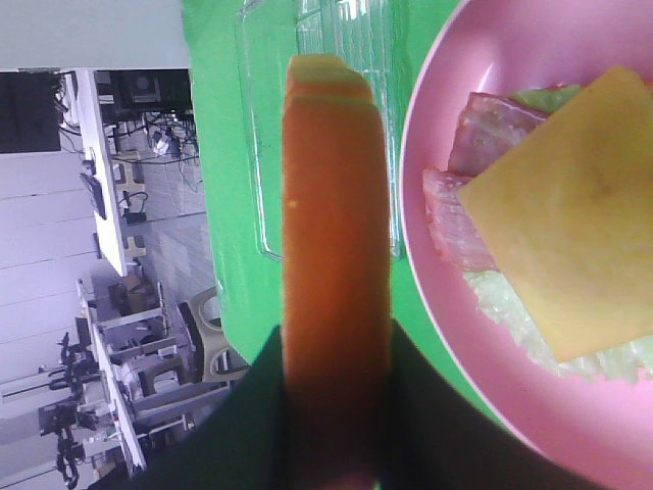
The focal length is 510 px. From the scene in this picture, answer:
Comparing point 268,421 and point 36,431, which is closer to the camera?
point 268,421

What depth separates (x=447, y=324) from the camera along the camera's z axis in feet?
0.848

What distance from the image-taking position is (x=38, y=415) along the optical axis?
10.547 feet

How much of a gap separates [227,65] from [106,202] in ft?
4.001

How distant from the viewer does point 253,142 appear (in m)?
0.471

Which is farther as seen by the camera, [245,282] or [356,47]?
[245,282]

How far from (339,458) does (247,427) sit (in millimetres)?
18

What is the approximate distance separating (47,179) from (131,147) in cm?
60.9

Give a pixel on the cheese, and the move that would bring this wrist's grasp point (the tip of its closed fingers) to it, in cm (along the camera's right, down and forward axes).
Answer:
(570,205), offset (8.6, -3.9, 6.2)

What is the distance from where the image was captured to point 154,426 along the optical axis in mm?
2582

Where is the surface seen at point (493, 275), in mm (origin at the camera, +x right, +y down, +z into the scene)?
(74, 21, 228)

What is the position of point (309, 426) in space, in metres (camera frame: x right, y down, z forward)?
(-0.003, 0.032, 0.083)

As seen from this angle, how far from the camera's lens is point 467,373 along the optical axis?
0.810 ft

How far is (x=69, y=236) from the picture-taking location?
11.286 ft

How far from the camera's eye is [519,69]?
8.89 inches

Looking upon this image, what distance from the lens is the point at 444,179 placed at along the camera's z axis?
240mm

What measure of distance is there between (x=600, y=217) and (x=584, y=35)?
0.077 m

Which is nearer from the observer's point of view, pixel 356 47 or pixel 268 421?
pixel 268 421
